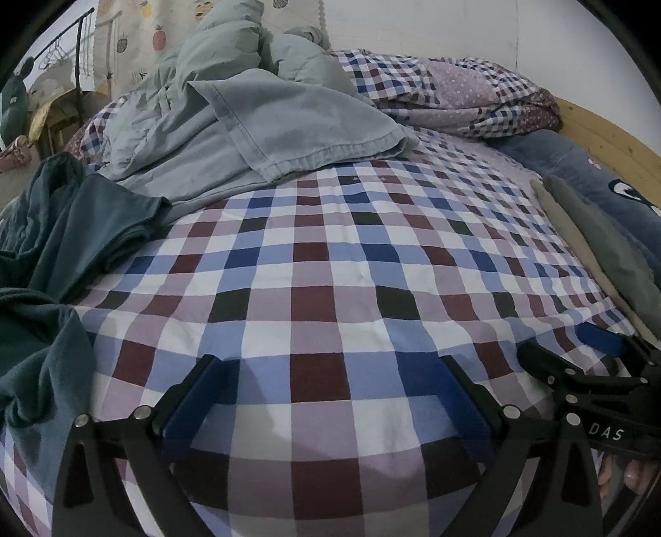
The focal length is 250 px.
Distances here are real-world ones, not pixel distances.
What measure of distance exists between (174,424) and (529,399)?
0.16 m

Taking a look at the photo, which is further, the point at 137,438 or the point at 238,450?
the point at 238,450

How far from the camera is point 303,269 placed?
0.16 m

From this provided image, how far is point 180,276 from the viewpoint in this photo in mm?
161

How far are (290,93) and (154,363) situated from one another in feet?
1.18

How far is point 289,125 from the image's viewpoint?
284mm

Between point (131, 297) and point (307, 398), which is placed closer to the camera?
point (307, 398)

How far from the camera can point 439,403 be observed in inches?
3.66

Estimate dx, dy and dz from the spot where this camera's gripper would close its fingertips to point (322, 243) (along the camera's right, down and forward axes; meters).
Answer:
(-0.003, -0.066, 0.055)

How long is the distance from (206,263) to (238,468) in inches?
5.64

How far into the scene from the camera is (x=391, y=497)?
0.07 meters

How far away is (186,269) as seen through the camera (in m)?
0.17

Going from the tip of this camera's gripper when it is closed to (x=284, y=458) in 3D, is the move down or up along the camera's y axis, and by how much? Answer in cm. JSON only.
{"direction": "down", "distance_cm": 2.9}

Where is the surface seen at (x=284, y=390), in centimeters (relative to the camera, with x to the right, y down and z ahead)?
(-1.7, 4.3, 9.7)

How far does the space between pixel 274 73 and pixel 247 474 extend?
52.9 centimetres

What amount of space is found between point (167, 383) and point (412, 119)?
30.61 inches

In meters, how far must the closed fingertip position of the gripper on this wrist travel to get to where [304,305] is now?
0.03

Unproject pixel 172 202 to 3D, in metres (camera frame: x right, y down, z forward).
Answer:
(-0.163, -0.088, 0.223)

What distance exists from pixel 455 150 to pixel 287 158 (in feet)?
1.34

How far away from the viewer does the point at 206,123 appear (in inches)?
11.01

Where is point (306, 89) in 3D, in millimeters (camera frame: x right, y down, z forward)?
(-28, -278, 279)

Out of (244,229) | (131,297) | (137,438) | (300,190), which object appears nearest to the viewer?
(137,438)

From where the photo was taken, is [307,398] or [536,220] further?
[536,220]

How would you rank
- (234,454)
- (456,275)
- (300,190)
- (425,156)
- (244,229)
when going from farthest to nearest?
1. (425,156)
2. (300,190)
3. (244,229)
4. (456,275)
5. (234,454)

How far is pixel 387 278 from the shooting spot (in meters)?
0.16

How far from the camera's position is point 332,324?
0.420ft

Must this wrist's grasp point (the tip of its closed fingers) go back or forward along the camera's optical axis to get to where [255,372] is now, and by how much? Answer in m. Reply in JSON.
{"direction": "back", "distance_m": 0.028}
